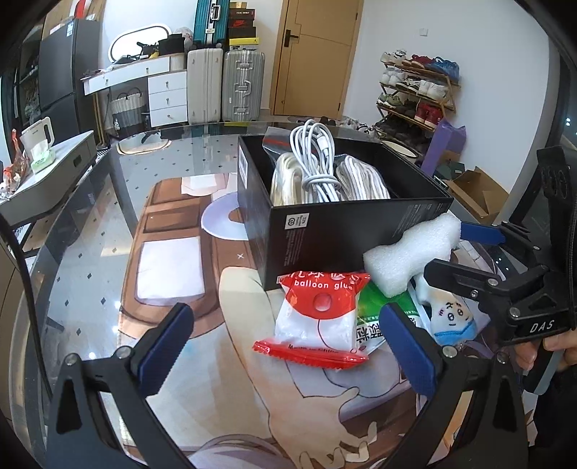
the spot at pixel 146,304 depth estimate (cm)	13.3
the spot at pixel 285,161 depth estimate (cm)	19.3
the spot at pixel 424,124 depth estimate (cm)	118.6
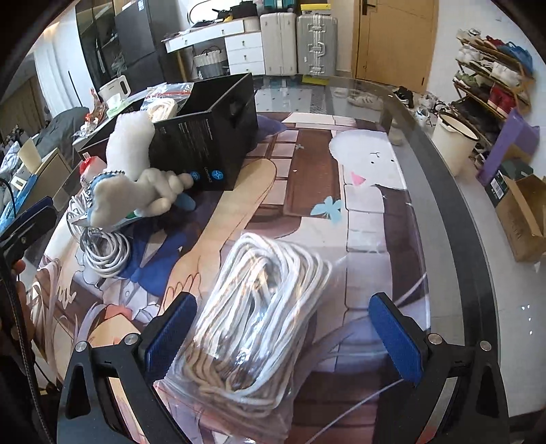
the spot at pixel 340,101 depth estimate (cm)	30.4
the spot at pixel 206,129 depth estimate (cm)	12.2
the spot at pixel 405,89 depth estimate (cm)	132.9
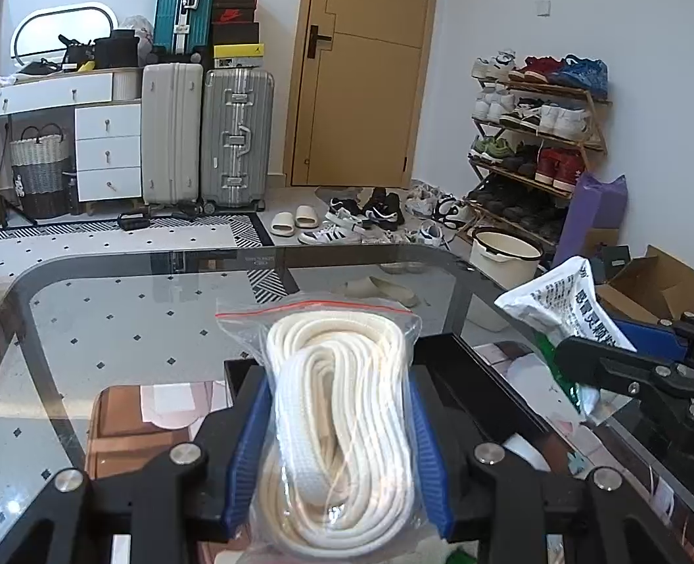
the spot at pixel 610,350 depth estimate (cm)	13.7
the spot at pixel 334,202 depth estimate (cm)	204.7
the spot at pixel 91,224 depth estimate (cm)	167.8
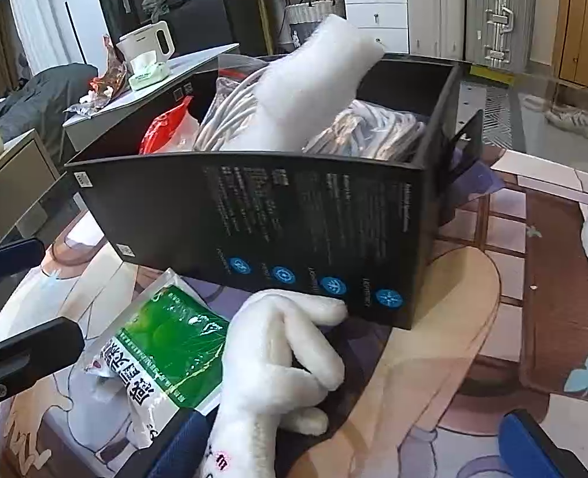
the spot at pixel 379,228 depth estimate (cm)	10.6
the spot at pixel 186,31 depth estimate (cm)	214.2
the spot at pixel 329,62 depth estimate (cm)	12.9
